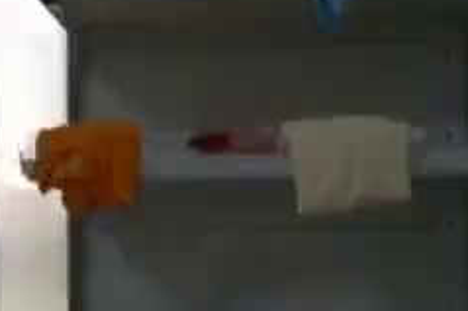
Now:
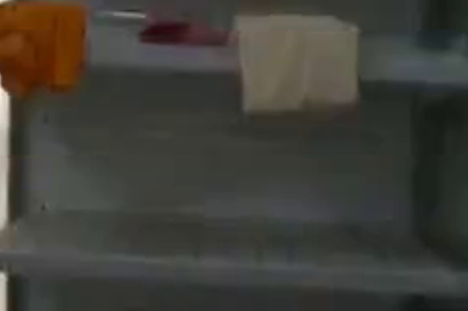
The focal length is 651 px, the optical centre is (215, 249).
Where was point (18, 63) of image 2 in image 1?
[79, 181]
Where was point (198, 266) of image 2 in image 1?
out of view
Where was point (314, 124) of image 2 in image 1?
[367, 218]
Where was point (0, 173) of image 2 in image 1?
[61, 282]
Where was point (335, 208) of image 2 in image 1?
[395, 300]
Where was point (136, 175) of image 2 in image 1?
[193, 278]
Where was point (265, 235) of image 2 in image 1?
out of view
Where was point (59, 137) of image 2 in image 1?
[117, 246]
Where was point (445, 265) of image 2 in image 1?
out of view
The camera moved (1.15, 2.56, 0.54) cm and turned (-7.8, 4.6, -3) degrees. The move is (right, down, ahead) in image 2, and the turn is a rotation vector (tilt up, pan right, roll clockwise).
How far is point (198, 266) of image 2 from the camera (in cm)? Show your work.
In image 1: out of view, so can't triangulate
Estimated depth: about 112.8 cm
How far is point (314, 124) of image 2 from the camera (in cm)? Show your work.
In image 1: (367, 218)
Lens distortion: small
With the camera's turn undone = (367, 218) rotated by (7.8, -4.6, 3) degrees = (318, 136)
Parallax in y = 136 - 124 = 12 px
Pixels from centre = 136 - 249 = -113 px
Depth = (focal length * move down - pixels from centre * move ahead) / parallax = (651 * 2.56 - (-113) * 0.54) / 12 = (1666.56 - (-61.02)) / 12 = 1727.58 / 12 = 144.0 cm
